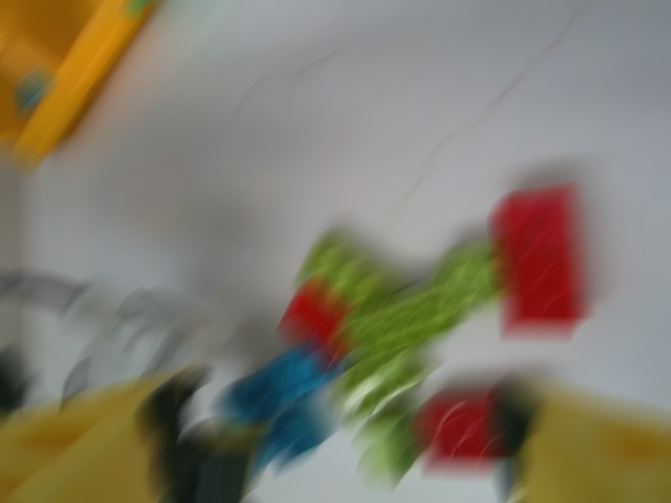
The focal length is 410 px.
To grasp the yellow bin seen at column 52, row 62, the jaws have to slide left.
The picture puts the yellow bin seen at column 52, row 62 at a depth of 384 mm.
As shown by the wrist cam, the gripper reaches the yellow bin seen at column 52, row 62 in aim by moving up.
